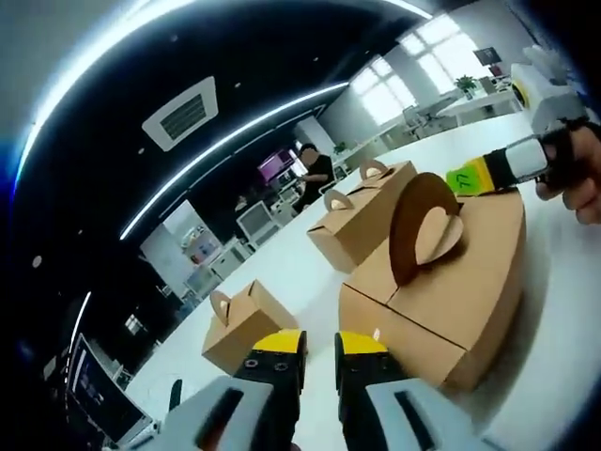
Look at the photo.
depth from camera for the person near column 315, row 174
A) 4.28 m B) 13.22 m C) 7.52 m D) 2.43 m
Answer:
D) 2.43 m
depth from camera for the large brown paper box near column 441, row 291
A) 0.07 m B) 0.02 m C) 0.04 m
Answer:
A) 0.07 m
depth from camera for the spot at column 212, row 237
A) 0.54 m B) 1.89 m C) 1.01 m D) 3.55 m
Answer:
D) 3.55 m
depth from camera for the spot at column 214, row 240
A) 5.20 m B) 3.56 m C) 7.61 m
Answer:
B) 3.56 m
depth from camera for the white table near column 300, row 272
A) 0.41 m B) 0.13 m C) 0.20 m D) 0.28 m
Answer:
A) 0.41 m
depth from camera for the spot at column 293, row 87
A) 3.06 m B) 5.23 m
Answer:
A) 3.06 m
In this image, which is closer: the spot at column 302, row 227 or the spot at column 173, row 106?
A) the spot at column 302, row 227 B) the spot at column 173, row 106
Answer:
A) the spot at column 302, row 227
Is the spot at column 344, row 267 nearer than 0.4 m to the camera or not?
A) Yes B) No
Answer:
A) Yes
